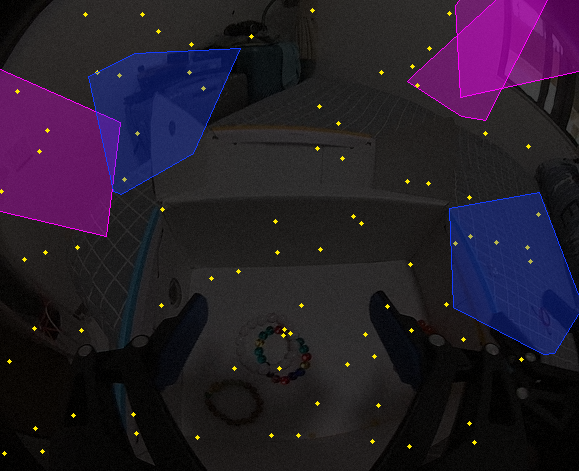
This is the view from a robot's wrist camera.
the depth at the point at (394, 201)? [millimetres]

217 mm

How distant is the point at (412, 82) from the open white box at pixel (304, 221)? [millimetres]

1115 mm

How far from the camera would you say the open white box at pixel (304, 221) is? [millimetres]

230 mm

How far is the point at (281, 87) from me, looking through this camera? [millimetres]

893 mm

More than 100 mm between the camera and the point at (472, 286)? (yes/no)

yes

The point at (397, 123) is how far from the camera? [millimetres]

726 mm

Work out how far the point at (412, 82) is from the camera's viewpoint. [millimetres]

779 mm

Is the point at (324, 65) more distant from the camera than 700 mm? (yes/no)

yes

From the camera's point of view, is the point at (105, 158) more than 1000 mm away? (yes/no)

no

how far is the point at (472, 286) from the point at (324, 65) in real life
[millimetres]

1271 mm

